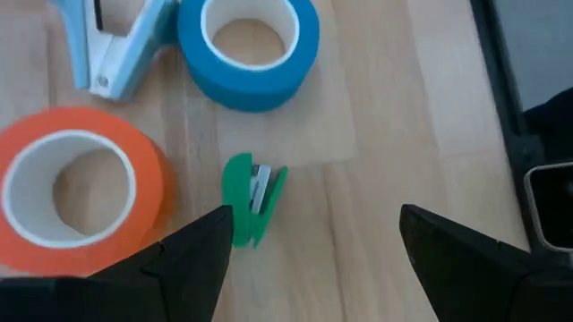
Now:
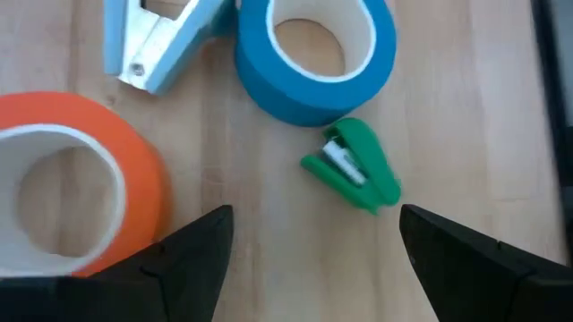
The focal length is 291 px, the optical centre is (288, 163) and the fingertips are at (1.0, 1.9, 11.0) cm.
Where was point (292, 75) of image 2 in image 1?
[228, 70]
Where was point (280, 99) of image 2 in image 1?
[225, 91]
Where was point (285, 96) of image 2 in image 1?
[226, 88]
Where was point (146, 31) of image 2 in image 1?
[104, 49]
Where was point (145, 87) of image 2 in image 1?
[110, 96]
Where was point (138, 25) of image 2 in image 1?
[97, 45]
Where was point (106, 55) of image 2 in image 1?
[75, 73]
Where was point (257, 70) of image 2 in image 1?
[197, 69]
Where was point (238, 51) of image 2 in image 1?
[184, 55]
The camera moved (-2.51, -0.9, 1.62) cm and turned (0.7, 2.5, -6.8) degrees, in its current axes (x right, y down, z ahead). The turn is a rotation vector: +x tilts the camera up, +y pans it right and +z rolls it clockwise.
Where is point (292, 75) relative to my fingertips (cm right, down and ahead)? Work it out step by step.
Match in image 1: (228, 70)
Lens distortion: small
Corrected for the turn = (228, 70) rotated by (-0.7, -2.5, 6.8) degrees = (226, 66)
Disparity in x = 226 - 292 = -66 px
Pixels from centre = 226 - 288 = -62 px
Depth = (focal length * move right - pixels from centre * move ahead) / disparity = (291 * (-2.51) - (-62) * 1.62) / (-66) = (-730.41 - (-100.44)) / (-66) = -629.97 / (-66) = 9.5 cm
Right of the camera = (x - centre x) * depth / focal length = (292 - 288) * 9.5 / 291 = 0.1 cm
Down from the camera = (y - centre y) * depth / focal length = (75 - 163) * 9.5 / 291 = -2.9 cm
From the fingertips = (right, down, depth) - fingertips = (0.1, -2.9, 9.5) - (1.0, 1.9, 11.0) = (-0.9, -4.8, -1.5) cm
Between the fingers? no
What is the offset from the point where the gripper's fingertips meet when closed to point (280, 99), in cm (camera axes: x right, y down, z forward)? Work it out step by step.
Match in image 1: (225, 91)
Lens distortion: small
Corrected for the turn = (225, 91) rotated by (-0.7, -2.5, 6.8) degrees = (221, 86)
Disparity in x = 221 - 280 = -59 px
Pixels from centre = 221 - 288 = -67 px
Depth = (focal length * move right - pixels from centre * move ahead) / disparity = (291 * (-2.51) - (-67) * 1.62) / (-59) = (-730.41 - (-108.54)) / (-59) = -621.87 / (-59) = 10.5 cm
Right of the camera = (x - centre x) * depth / focal length = (280 - 288) * 10.5 / 291 = -0.3 cm
Down from the camera = (y - centre y) * depth / focal length = (99 - 163) * 10.5 / 291 = -2.3 cm
From the fingertips = (right, down, depth) - fingertips = (-0.3, -2.3, 10.5) - (1.0, 1.9, 11.0) = (-1.3, -4.2, -0.5) cm
Between the fingers? no
